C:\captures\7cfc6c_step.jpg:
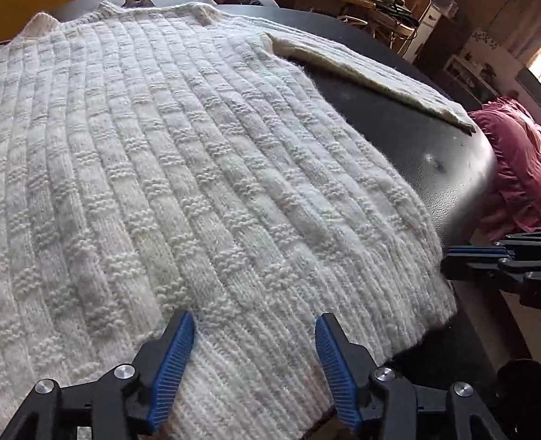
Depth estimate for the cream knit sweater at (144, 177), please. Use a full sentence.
The cream knit sweater at (144, 177) lies at roughly 0.150 meters from the camera.
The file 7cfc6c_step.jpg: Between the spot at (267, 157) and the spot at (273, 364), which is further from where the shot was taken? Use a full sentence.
Of the spot at (273, 364) and the spot at (267, 157), the more distant from the viewpoint is the spot at (267, 157).
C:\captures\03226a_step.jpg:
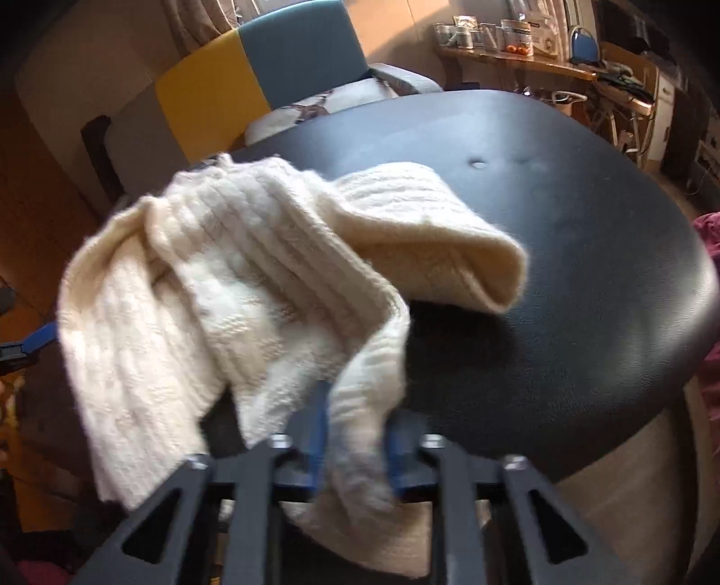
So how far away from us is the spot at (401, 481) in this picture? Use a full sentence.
The photo places the spot at (401, 481) at a depth of 0.065 meters.
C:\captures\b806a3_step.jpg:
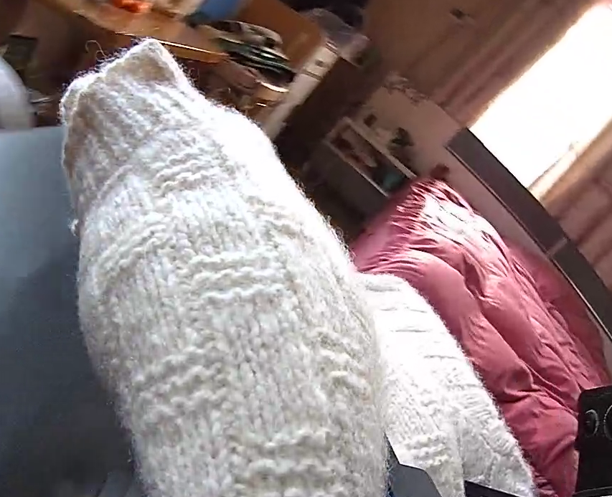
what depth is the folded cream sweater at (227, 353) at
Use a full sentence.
In camera coordinates, the folded cream sweater at (227, 353) has a depth of 0.085 meters.
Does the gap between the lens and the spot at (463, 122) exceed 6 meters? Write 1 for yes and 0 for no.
0
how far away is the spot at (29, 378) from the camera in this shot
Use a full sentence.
The camera sees the spot at (29, 378) at a depth of 0.229 meters.
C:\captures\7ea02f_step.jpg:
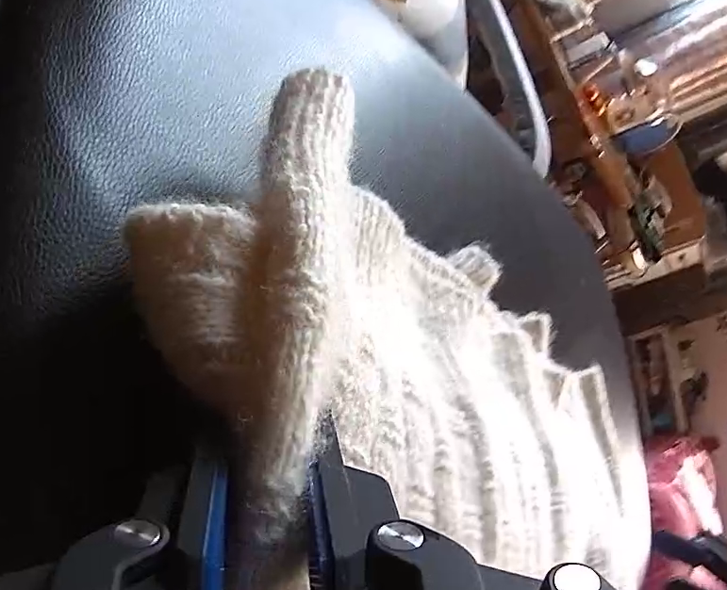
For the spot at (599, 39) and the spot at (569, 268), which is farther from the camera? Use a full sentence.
Of the spot at (599, 39) and the spot at (569, 268), the one farther from the camera is the spot at (599, 39).
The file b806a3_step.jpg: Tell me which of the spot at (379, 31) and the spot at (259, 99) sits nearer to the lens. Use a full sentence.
The spot at (379, 31) and the spot at (259, 99) differ in depth, and the closer of them is the spot at (259, 99).
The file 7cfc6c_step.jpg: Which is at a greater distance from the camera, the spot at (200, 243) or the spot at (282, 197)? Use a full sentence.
In terms of distance to the camera, between the spot at (200, 243) and the spot at (282, 197) the larger belongs to the spot at (282, 197).
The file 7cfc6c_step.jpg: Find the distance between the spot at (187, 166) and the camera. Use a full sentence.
Seen from the camera, the spot at (187, 166) lies at a depth of 0.165 meters.
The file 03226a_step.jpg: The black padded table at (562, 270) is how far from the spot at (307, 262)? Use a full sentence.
Between the spot at (307, 262) and the black padded table at (562, 270), the distance is 0.162 meters.
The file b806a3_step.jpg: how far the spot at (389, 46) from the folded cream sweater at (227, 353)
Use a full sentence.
As the crow flies, the spot at (389, 46) to the folded cream sweater at (227, 353) is 2.816 meters.
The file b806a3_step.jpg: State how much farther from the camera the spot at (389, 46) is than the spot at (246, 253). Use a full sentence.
The depth of the spot at (389, 46) minus the depth of the spot at (246, 253) comes out to 2.434 meters.
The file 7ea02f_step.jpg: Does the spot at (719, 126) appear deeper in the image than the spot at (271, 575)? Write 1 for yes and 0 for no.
1
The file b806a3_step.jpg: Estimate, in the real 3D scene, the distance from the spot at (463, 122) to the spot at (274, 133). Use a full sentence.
The distance of the spot at (463, 122) from the spot at (274, 133) is about 1.160 meters.
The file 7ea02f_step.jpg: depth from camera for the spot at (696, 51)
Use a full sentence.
As far as I can tell, the spot at (696, 51) is 1.404 meters from the camera.
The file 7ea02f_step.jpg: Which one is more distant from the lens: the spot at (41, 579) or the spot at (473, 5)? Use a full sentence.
Looking at the spot at (41, 579) and the spot at (473, 5), the one further back is the spot at (473, 5).
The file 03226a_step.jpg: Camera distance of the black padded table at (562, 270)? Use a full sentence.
The camera is separated from the black padded table at (562, 270) by 0.144 meters.
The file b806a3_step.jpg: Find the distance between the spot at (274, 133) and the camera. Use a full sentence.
The distance between the lens and the spot at (274, 133) is 2.243 meters.
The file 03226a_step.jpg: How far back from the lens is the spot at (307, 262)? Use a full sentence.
In camera coordinates, the spot at (307, 262) has a depth of 0.145 meters.
